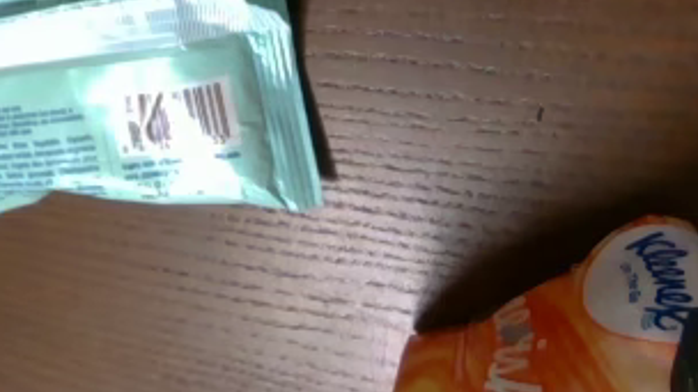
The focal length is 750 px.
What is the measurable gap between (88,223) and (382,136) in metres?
0.09

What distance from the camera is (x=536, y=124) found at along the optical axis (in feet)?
0.53

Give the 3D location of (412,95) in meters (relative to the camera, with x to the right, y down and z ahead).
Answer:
(0.014, -0.023, 0.167)

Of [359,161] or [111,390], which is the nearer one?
[359,161]

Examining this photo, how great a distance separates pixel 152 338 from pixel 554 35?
5.32 inches

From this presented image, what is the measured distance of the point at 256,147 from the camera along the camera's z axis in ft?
0.55

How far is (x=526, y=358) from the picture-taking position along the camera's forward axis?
144 mm

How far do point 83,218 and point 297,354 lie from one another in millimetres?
69

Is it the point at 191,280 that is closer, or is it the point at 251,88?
the point at 251,88

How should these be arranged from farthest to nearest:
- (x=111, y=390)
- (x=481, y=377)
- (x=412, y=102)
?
(x=111, y=390) → (x=412, y=102) → (x=481, y=377)

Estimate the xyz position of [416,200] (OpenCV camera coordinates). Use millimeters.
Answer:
(15, 1, 176)

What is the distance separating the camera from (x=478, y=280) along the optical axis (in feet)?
0.59

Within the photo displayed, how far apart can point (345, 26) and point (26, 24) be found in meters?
0.07

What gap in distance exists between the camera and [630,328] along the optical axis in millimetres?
134

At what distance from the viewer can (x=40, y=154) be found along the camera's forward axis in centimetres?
17.2

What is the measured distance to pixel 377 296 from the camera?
188mm

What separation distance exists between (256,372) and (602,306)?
10.0cm

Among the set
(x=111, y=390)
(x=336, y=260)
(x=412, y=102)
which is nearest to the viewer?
(x=412, y=102)

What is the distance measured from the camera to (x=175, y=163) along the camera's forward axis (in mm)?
169

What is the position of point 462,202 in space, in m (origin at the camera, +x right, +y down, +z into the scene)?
(0.026, 0.001, 0.174)

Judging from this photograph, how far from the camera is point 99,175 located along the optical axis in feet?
0.56

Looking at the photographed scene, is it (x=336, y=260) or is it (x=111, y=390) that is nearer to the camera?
(x=336, y=260)

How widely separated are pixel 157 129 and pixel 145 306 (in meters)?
0.06
